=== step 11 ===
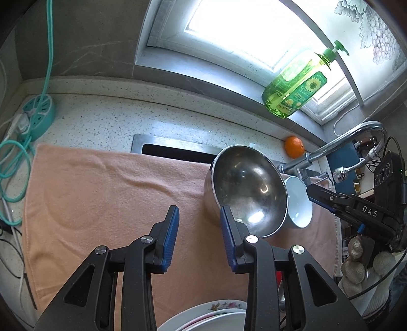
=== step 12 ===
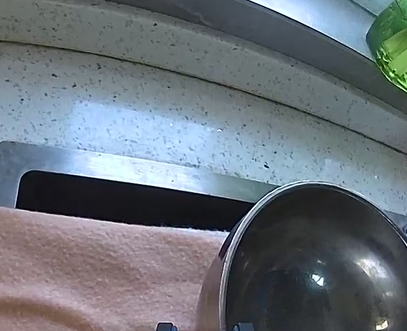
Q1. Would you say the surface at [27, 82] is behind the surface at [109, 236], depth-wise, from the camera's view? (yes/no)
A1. yes

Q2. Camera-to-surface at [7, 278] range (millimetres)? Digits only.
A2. 155

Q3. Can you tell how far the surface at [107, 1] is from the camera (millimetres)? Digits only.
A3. 260

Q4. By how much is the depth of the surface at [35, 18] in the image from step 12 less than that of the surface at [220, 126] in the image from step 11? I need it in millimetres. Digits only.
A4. 140

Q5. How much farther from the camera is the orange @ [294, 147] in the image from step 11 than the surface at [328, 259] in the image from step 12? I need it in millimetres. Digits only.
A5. 242

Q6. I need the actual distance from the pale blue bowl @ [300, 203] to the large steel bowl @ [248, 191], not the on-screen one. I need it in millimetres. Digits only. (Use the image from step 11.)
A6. 160

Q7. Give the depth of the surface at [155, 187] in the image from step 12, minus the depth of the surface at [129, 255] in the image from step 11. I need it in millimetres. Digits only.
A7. 192

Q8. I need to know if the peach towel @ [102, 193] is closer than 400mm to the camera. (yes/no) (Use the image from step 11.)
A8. yes

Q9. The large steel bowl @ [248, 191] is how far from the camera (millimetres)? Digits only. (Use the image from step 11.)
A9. 248

